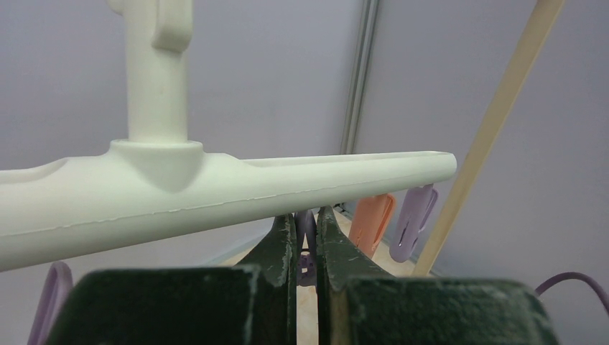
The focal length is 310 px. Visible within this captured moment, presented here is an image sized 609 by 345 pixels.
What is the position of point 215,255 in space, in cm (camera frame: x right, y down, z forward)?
(-21.3, 18.8, 70.3)

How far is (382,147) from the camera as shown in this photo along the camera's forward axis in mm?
779

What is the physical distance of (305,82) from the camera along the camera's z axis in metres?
0.67

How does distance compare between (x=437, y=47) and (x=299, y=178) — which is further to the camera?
(x=437, y=47)

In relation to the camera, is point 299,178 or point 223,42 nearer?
point 299,178

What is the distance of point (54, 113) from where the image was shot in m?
0.40

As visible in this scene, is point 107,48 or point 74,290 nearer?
point 74,290

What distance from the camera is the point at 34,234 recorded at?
65mm

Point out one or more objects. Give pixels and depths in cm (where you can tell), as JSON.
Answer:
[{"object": "orange peg", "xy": [373, 223], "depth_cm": 17.7}, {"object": "purple peg", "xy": [307, 241]}]

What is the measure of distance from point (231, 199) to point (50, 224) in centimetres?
4.2

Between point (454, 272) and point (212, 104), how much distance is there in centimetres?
65.9

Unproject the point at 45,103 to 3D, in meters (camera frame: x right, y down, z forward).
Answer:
(-0.339, -0.088, 0.393)

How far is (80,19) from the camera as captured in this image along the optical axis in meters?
0.38

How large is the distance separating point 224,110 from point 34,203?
20.70 inches

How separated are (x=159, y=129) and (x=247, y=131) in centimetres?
55.4

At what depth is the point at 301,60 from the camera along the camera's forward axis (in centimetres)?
63.9

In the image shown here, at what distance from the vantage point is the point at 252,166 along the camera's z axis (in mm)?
101

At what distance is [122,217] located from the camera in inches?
2.94
